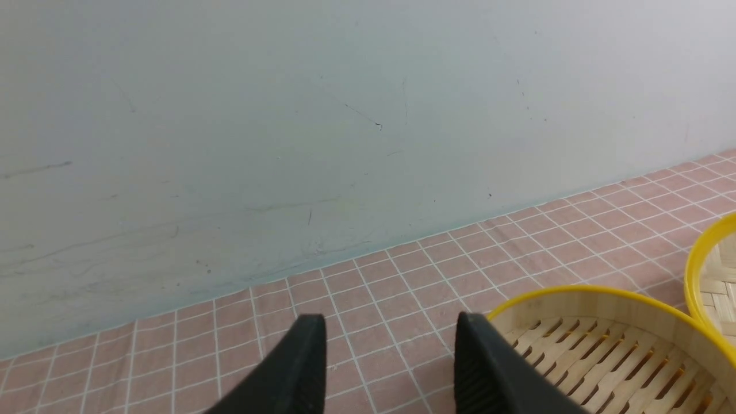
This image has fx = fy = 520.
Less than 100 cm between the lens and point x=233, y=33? yes
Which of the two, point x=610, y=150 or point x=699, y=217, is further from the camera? point x=610, y=150
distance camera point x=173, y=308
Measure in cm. about 67.6 cm
